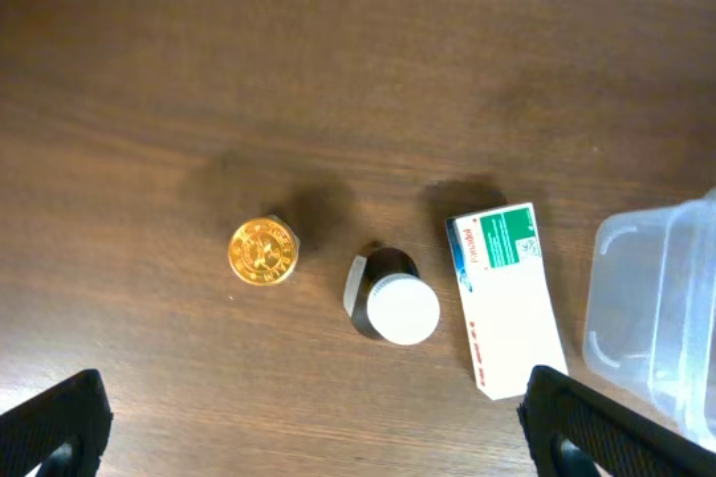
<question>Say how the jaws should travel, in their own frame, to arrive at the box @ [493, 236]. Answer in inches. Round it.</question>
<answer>right 4 in, down 2 in, forward 7 in</answer>
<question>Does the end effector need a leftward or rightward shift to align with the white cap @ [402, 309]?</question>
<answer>right</answer>
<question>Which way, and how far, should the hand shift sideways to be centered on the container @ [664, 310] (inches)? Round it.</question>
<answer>right 7 in</answer>
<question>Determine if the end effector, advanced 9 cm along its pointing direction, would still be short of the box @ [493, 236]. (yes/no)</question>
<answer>yes</answer>
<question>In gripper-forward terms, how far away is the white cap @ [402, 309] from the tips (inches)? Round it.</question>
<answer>approximately 3 in</answer>
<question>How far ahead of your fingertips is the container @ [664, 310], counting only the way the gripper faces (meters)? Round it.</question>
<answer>approximately 0.12 m</answer>
